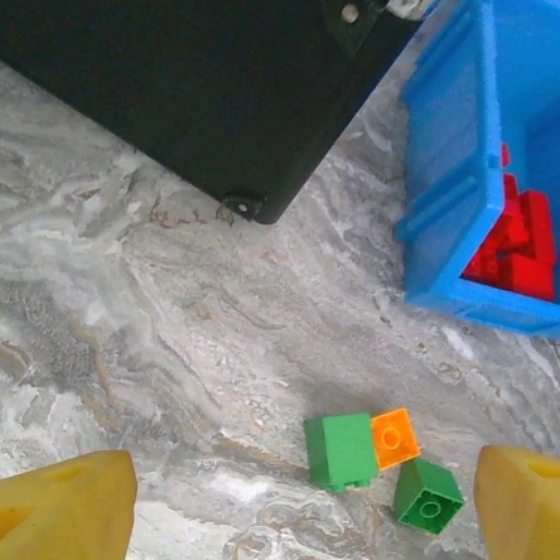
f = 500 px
What distance is the bright blue plastic bin at (526, 73) from the robot's fingertips? No need to be exact. Reply in plain English. Answer: The bright blue plastic bin at (526, 73) sits 44 cm from the gripper's fingertips.
How far is the green lego at (429, 500) from the fingertips, broken down into sideways, up-down and forward-back? No need to be exact. Reply in plain English. Answer: The three-part move needed to put the fingertips on the green lego at (429, 500) is 8 cm to the right, 18 cm down and 15 cm forward.
How big is the sideways gap from the hand to the orange lego at (395, 443), and which way? No need to be exact. Reply in plain English. Answer: For the fingers to line up with the orange lego at (395, 443), the hand should shift 6 cm to the right.
What's the range from the camera to the orange lego at (395, 443)? No need to be exact. Reply in plain English. Answer: The camera's distance to the orange lego at (395, 443) comes out to 32 cm.
